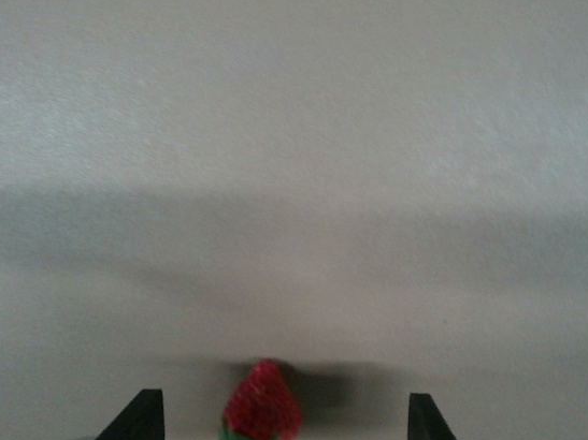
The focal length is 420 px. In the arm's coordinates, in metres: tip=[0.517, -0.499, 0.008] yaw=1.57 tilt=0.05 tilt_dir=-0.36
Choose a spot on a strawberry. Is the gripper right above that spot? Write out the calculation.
Strawberry: at (262, 418)
Going straight down, the gripper lands at: (286, 416)
Gap right in the picture ≈ -0.009 m
Gap up in the picture ≈ 0.003 m
Picture right, in the arm's axes = (cos(yaw), sin(yaw)) = (cos(1.57), sin(1.57)) = (0.001, 1.000)
Picture up, in the arm's axes = (-sin(yaw), cos(yaw)) = (-1.000, 0.001)
Move = gap right × picture right + gap up × picture up = -0.009 × (0.001, 1.000) + 0.003 × (-1.000, 0.001) = (-0.003, -0.009) m
Target = tip + move = (0.517, -0.499) + (-0.003, -0.009) = (0.514, -0.508) m
Length of the move = √((-0.003)² + (-0.009)²) = 0.009 m
Lined up (within 0.02 m)? 0.009 < 0.02, so yes
